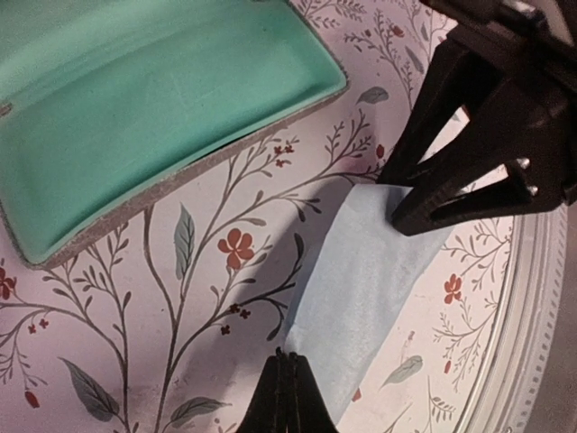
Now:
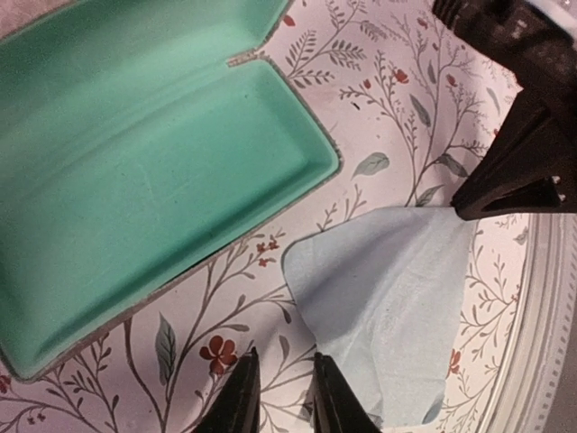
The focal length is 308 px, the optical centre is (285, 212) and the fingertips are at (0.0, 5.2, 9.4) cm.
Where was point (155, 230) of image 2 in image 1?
[183, 127]
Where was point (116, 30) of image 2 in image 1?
out of view
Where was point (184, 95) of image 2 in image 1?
[210, 20]
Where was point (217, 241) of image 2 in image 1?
[244, 129]
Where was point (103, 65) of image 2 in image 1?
out of view
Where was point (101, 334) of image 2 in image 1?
[122, 217]
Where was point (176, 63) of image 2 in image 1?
out of view
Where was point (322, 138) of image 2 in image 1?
[332, 62]
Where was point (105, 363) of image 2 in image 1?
[120, 256]
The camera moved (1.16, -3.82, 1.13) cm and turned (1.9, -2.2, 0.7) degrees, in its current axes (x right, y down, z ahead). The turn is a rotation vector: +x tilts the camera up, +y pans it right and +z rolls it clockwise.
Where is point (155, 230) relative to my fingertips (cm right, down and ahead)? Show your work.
Same point in image 1: (183, 127)
Lens distortion: too large to triangulate
Estimated depth: about 11.3 cm
Right of the camera: about -5.1 cm
Down from the camera: about 0.7 cm
Offset = (right, down, depth) - fingertips = (-5.1, 0.7, 11.3) - (0.0, 5.2, 9.4) = (-5.1, -4.5, 1.9) cm
Between the fingers? no
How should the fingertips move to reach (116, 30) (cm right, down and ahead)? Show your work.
Same point in image 1: out of view, so can't triangulate
Estimated depth: about 7.6 cm
Right of the camera: about -5.4 cm
Down from the camera: about -5.8 cm
Offset = (right, down, depth) - fingertips = (-5.4, -5.8, 7.6) - (0.0, 5.2, 9.4) = (-5.4, -11.0, -1.8) cm
Between the fingers? no
